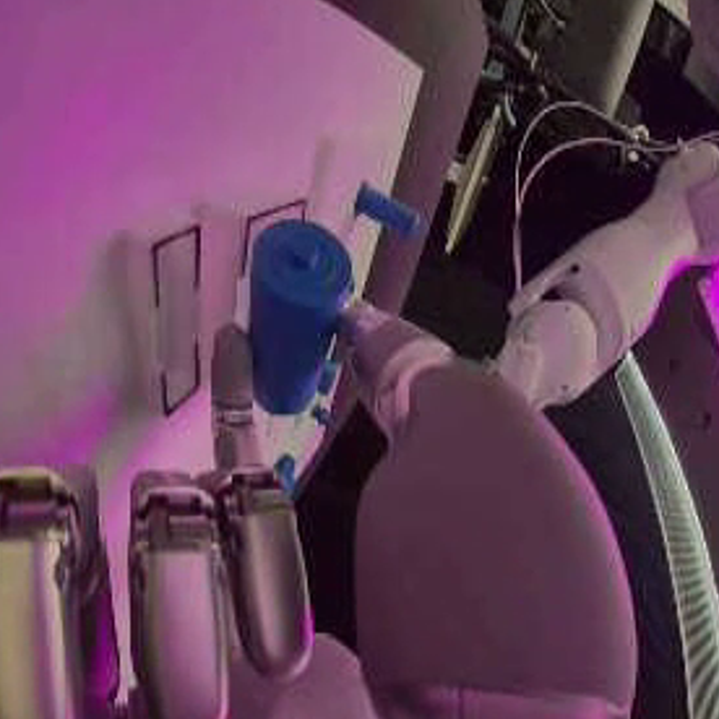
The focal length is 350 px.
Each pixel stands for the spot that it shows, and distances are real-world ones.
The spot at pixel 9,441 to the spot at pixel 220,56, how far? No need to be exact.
Around 11 cm.
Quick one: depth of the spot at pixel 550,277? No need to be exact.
Around 35 cm.
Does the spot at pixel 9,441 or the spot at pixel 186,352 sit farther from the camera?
The spot at pixel 186,352.
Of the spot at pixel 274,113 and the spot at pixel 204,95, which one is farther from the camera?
The spot at pixel 274,113.
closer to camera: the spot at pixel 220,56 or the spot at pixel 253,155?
The spot at pixel 220,56.
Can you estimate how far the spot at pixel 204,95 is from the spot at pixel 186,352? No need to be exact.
Around 7 cm.
